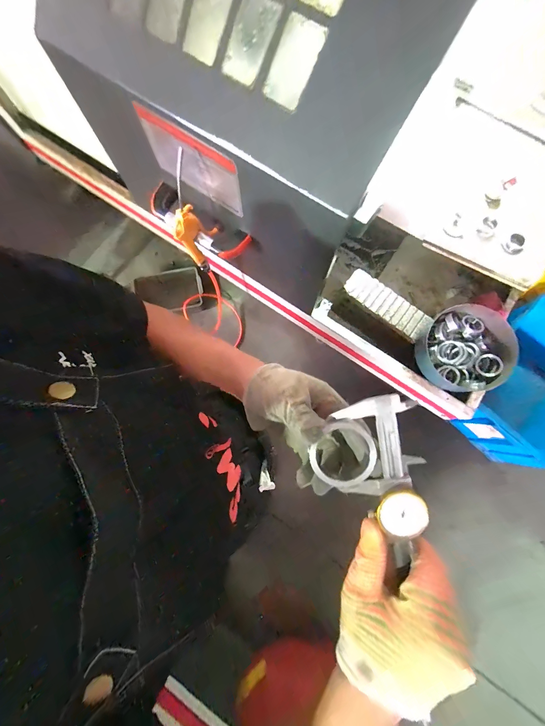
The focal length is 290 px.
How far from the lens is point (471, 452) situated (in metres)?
1.472

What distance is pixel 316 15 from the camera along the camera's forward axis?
0.319 m

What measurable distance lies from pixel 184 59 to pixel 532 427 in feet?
5.469

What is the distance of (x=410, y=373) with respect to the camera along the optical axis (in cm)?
69.8

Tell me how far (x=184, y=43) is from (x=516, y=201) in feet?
2.500

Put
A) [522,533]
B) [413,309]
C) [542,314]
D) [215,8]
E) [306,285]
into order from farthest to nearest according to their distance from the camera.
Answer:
1. [522,533]
2. [542,314]
3. [413,309]
4. [306,285]
5. [215,8]

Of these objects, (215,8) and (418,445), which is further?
(418,445)

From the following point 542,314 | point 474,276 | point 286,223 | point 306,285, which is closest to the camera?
point 286,223

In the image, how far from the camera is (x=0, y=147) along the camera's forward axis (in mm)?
1658

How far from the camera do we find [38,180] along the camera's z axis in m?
1.511

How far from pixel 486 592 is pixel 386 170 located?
189.6 cm

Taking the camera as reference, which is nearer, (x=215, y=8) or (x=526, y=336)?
(x=215, y=8)

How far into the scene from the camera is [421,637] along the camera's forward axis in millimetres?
194

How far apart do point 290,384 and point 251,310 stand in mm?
1300

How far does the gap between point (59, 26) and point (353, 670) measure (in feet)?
2.640

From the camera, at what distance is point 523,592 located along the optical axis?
1299 millimetres

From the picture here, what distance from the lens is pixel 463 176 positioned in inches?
27.80

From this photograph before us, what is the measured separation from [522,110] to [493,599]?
6.516ft

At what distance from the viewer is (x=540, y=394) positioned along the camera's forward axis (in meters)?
1.310

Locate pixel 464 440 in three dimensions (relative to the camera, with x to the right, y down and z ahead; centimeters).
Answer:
(101.1, 41.1, 151.2)

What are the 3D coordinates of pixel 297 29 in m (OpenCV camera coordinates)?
(0.029, -0.382, 0.328)

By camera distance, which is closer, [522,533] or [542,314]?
[542,314]

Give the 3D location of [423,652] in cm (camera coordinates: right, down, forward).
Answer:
(10.1, 19.4, 19.2)
